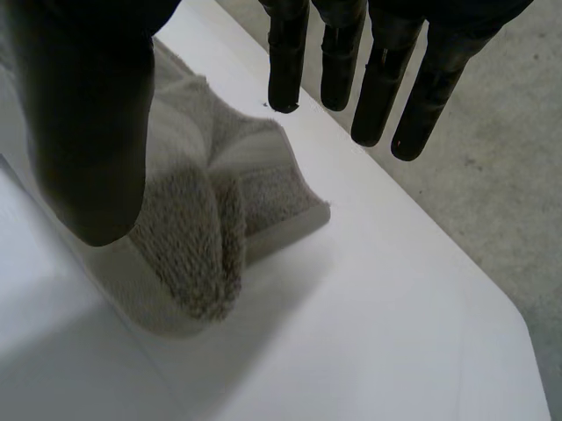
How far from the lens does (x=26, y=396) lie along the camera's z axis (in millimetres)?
122

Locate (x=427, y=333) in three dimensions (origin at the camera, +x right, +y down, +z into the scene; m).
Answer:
(0.135, 0.115, 0.312)

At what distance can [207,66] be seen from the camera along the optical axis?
0.422 metres

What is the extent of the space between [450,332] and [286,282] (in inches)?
8.18

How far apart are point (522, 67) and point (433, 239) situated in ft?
0.912

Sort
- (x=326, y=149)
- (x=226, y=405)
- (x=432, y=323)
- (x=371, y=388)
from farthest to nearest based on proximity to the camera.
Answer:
(x=326, y=149), (x=432, y=323), (x=371, y=388), (x=226, y=405)

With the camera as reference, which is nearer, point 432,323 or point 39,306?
point 39,306

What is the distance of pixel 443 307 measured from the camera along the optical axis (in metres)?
0.372

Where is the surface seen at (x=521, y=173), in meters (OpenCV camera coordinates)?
(0.369, -0.052, 0.520)

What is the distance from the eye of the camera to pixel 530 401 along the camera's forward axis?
364mm

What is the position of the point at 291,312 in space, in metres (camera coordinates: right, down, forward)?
(0.008, 0.068, 0.223)

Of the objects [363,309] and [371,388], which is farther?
[363,309]

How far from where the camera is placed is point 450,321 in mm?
359

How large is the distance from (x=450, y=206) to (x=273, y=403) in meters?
0.513

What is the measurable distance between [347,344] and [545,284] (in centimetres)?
48.0

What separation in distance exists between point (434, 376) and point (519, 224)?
0.379 meters

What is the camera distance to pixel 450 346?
0.324 m

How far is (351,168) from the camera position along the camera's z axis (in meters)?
0.500

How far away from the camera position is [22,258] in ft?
0.490

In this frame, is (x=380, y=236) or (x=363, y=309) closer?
(x=363, y=309)

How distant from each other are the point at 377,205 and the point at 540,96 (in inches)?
11.43

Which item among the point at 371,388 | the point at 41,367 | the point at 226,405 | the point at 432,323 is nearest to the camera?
the point at 41,367

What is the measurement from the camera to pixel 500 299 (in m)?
0.531
